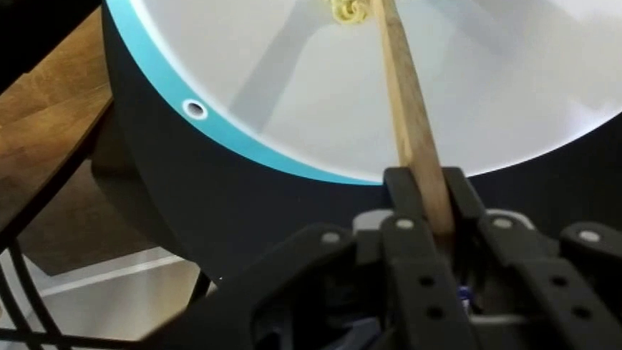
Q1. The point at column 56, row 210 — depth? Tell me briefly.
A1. I'd estimate 6.4 feet.

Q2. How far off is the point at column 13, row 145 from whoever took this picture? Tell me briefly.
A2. Roughly 5.7 feet from the viewpoint.

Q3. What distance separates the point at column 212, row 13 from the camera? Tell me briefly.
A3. 1.0 feet or so.

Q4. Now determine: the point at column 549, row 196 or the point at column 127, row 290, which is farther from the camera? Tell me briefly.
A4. The point at column 127, row 290, it's more distant.

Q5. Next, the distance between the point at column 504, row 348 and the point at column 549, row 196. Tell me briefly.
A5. About 1.5 feet.

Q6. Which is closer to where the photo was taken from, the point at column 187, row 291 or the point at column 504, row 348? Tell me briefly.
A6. The point at column 504, row 348, by the look of it.

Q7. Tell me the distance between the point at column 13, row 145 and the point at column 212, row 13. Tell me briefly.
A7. They're about 5.6 feet apart.

